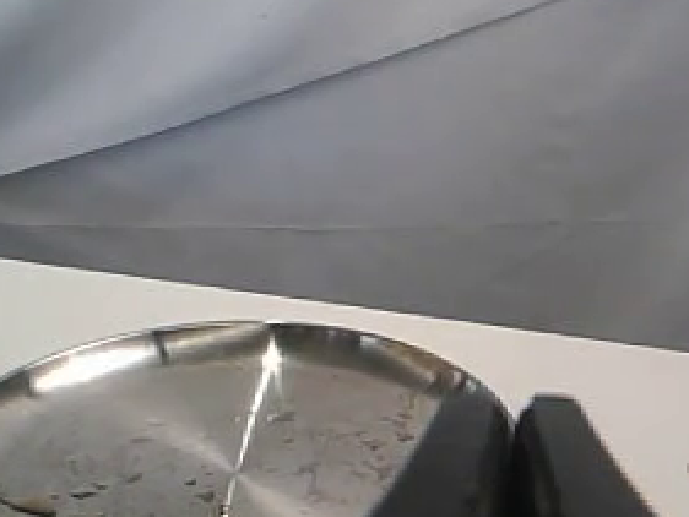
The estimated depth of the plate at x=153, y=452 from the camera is 53.0 cm.
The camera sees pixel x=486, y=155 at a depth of 103.0 cm.
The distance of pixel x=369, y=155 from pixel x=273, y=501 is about 59.2 cm.
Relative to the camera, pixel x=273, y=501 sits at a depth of 49.7 cm.
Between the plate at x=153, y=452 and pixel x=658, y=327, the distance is 61.0 cm.
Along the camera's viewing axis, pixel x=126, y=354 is 60.1 cm out.
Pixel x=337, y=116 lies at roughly 105.6 cm from the camera.
